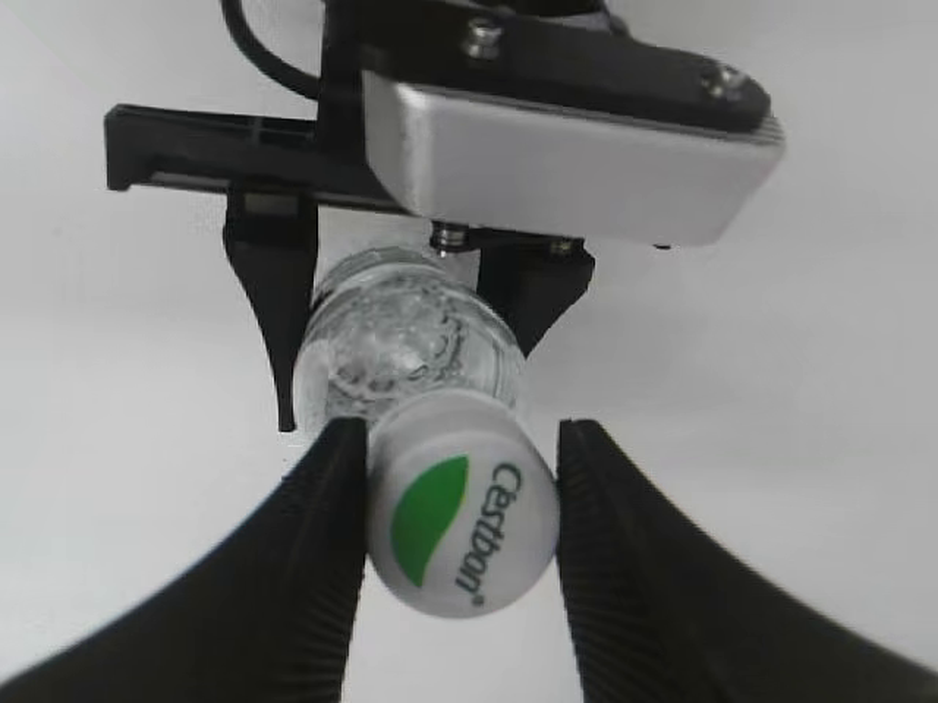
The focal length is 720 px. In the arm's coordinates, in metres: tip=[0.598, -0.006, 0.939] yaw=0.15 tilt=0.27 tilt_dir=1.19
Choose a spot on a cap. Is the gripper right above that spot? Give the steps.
Cap: pixel (458, 510)
Where the gripper would land: (465, 475)
Offset right in the image ≈ -0.004 m
Offset up in the image ≈ 0.003 m
Image right, in the arm's axes = (cos(yaw), sin(yaw)) = (cos(0.15), sin(0.15)) = (0.989, 0.149)
Image up, in the arm's axes = (-sin(yaw), cos(yaw)) = (-0.149, 0.989)
Move = offset right × image right + offset up × image up = -0.004 × (0.989, 0.149) + 0.003 × (-0.149, 0.989) = (-0.004, 0.002) m
Goal = tip + move = (0.598, -0.006) + (-0.004, 0.002) = (0.594, -0.004) m
Length of the move = √((-0.004)² + 0.002²) = 0.004 m
Lined up (within 0.02 m)? 0.004 < 0.02, so yes
